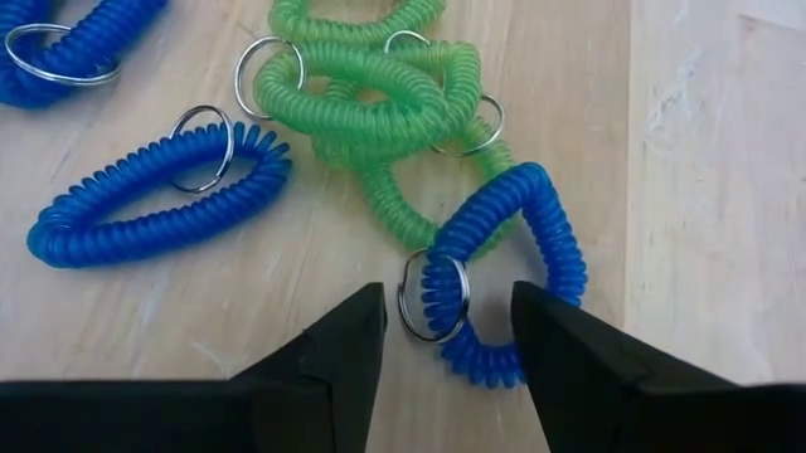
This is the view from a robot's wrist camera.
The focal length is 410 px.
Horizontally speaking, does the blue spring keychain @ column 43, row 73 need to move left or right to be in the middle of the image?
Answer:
right
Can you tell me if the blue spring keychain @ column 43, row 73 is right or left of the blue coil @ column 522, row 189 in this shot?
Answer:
left
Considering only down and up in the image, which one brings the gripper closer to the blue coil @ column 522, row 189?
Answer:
up
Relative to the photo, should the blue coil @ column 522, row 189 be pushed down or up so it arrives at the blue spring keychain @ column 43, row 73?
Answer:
up
